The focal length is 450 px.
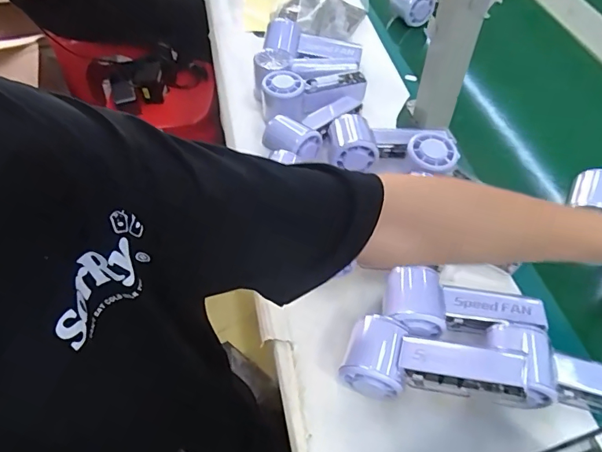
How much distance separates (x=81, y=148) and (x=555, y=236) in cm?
32.9

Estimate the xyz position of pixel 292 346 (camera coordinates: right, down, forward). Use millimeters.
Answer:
(-9, 121, 447)

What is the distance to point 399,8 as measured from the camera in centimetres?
80.0

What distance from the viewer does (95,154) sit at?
240mm

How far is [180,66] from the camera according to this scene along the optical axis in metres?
1.251

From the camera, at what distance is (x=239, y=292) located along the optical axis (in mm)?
1204

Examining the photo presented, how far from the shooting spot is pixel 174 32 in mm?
1236

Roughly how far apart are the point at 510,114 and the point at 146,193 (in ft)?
3.092

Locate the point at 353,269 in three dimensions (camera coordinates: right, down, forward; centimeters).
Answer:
(5.5, 4.6, 47.0)

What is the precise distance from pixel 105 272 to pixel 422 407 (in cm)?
30.0

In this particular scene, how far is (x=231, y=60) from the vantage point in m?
0.761

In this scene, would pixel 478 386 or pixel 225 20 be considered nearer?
pixel 478 386

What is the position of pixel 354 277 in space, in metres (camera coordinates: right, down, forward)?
(0.058, 0.056, 0.481)

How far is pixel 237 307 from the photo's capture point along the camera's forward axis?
1.225 metres

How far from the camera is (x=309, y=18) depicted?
0.718m

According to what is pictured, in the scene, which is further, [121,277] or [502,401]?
[502,401]

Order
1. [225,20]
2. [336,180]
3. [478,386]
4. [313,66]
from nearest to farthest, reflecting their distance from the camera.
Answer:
1. [336,180]
2. [478,386]
3. [313,66]
4. [225,20]

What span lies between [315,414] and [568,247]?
10.01 inches

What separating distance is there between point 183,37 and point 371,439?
1169mm

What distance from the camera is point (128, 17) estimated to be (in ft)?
4.038

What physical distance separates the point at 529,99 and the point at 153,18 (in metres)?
0.979

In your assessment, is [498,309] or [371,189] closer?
[371,189]

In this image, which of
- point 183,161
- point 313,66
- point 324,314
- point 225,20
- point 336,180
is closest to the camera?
point 183,161
